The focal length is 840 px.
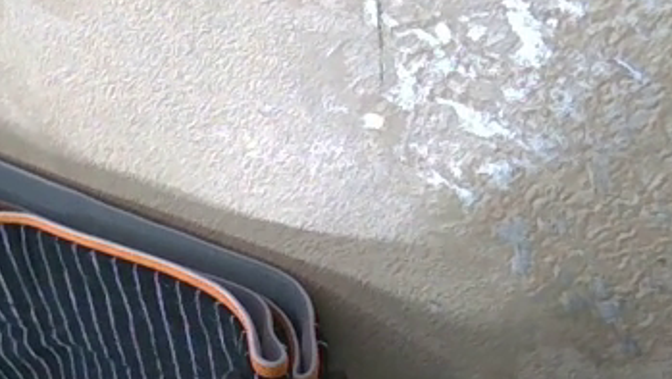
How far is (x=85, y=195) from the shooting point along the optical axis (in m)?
0.175

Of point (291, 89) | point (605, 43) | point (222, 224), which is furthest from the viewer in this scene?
point (222, 224)

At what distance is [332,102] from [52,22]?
6.2 cm

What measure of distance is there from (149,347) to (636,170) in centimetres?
10.1

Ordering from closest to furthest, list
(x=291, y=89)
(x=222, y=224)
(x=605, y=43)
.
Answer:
(x=605, y=43), (x=291, y=89), (x=222, y=224)

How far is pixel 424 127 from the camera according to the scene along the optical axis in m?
0.126

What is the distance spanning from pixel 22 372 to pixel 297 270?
88 mm

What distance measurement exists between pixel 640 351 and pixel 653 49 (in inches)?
1.69

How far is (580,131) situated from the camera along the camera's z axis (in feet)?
0.371

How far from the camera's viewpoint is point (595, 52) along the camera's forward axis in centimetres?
10.9

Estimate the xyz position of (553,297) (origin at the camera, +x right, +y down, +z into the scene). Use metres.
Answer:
(0.032, 0.016, 0.124)

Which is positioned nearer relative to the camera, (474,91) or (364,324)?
(474,91)

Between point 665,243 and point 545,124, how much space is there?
22mm

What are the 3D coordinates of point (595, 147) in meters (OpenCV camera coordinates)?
(0.034, -0.005, 0.113)

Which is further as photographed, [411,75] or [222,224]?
[222,224]

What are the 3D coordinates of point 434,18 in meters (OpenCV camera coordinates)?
(0.013, -0.023, 0.119)

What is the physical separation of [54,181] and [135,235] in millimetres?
27

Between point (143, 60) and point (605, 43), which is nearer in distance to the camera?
point (605, 43)

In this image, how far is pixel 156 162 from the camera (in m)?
0.160

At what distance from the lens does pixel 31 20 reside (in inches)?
6.45

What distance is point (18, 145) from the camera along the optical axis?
0.597 ft

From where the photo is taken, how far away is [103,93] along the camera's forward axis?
161mm

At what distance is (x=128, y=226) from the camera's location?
166 millimetres
